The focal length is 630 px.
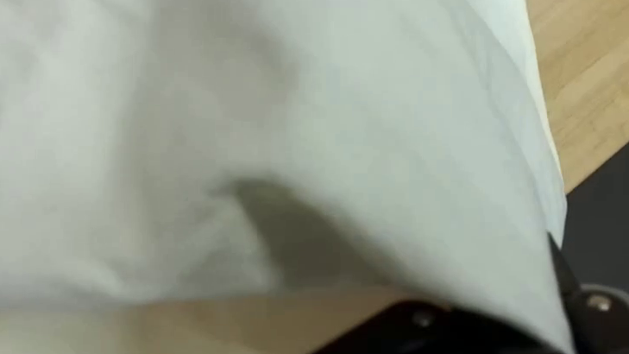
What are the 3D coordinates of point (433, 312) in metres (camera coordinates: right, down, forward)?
(0.022, 0.026, 0.116)

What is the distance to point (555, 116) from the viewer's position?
37.3 centimetres

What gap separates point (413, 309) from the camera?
116 millimetres

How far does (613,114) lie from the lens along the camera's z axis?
397 mm

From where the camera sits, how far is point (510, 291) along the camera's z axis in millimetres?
119

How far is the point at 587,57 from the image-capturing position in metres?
0.37

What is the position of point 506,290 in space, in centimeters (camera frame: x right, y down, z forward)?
(3.8, 2.2, 12.0)

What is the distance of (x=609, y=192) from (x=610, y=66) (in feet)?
4.76

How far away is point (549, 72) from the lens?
362 mm

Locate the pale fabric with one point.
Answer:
(220, 96)

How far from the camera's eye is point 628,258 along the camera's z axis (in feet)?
5.93

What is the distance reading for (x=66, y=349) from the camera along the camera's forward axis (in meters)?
0.25
